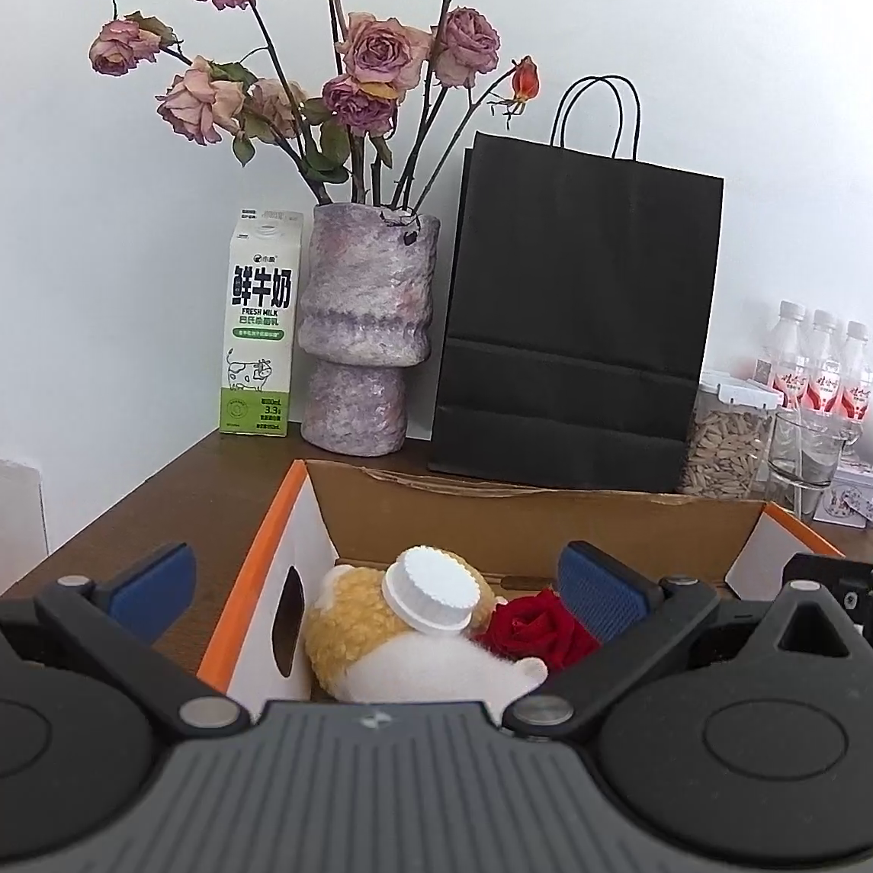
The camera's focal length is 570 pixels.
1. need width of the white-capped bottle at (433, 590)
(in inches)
1.6 in
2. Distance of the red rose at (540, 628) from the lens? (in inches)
8.9 in
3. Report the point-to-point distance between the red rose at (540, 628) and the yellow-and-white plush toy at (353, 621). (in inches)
3.2 in
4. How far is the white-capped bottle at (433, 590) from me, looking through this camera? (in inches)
8.5 in
